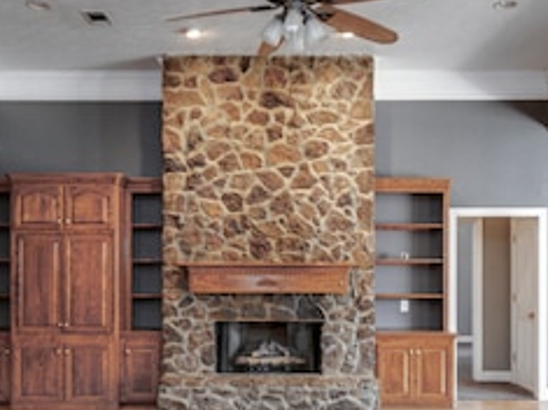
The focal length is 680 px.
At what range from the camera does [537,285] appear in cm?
746

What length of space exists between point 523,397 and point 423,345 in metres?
1.50

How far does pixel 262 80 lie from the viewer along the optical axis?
22.6 ft

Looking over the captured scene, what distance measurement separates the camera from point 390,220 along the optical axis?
745cm

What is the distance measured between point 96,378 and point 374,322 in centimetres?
286

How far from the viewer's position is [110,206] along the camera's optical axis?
6732mm

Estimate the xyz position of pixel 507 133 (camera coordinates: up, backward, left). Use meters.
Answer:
(0.74, -7.59, -2.52)

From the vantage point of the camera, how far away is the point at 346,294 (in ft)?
22.0

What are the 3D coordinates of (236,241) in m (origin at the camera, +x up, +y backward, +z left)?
(-0.38, -6.74, 0.38)

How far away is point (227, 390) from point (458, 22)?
3.87m

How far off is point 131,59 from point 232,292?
2.55m

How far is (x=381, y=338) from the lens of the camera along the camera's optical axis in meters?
6.90

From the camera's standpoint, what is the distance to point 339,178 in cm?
685

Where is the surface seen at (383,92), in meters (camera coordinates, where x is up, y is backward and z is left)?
(1.19, -7.53, -1.17)

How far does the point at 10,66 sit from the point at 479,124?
5.05 m

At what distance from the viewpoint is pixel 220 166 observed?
6.80 meters

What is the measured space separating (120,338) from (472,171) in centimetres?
418

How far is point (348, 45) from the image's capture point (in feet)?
21.5
